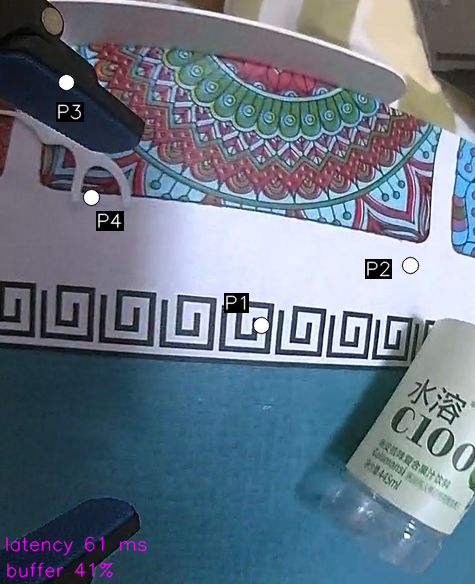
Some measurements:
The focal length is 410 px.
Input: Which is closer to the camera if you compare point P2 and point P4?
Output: Point P4
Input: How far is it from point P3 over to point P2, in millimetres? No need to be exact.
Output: About 171 millimetres
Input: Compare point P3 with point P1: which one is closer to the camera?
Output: Point P3
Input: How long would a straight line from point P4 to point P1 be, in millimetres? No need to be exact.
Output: About 89 millimetres
